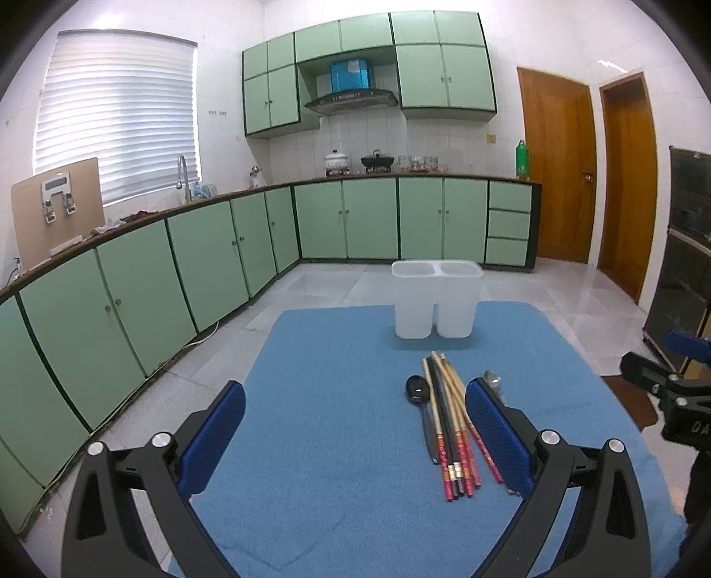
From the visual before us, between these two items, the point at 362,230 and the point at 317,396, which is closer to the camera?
the point at 317,396

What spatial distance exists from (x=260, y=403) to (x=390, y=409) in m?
0.183

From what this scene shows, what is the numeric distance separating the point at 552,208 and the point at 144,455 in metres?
3.014

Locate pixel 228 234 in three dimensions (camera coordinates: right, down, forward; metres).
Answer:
(-0.781, -0.417, 1.526)

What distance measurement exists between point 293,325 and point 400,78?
218.2cm

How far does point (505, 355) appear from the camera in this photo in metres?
0.404

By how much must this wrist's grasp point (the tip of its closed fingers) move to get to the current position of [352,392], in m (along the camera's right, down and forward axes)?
(-0.003, 0.092, 0.239)

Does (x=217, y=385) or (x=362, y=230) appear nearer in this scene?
(x=217, y=385)

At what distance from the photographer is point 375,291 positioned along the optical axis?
1.877 meters

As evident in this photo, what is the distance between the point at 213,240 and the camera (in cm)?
142.2

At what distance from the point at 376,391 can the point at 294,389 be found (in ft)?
0.388

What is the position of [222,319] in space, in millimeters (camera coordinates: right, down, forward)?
(-868, 113, 1648)

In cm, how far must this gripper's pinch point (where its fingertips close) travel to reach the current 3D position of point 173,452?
9.0

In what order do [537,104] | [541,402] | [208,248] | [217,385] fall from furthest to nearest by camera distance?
[537,104] > [208,248] > [217,385] > [541,402]

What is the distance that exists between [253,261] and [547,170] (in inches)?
108.58

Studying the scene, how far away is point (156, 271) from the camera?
1073mm

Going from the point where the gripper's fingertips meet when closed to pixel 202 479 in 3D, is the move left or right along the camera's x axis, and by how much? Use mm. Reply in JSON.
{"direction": "left", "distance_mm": 49}

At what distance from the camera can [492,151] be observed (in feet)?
6.662

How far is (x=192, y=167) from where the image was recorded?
169.6 cm

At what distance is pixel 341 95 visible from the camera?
5.913 ft

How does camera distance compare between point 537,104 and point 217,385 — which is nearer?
point 217,385

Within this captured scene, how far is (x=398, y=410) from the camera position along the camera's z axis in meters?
0.332

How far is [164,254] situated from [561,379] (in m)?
1.550

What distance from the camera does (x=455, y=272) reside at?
0.458m

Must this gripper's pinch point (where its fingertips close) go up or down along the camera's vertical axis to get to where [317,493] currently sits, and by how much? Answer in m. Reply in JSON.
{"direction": "down", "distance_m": 0.164}

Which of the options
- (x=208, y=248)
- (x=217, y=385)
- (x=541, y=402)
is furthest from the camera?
(x=208, y=248)

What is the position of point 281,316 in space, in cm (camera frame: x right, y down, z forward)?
(-16.2, 3.2, 58.7)
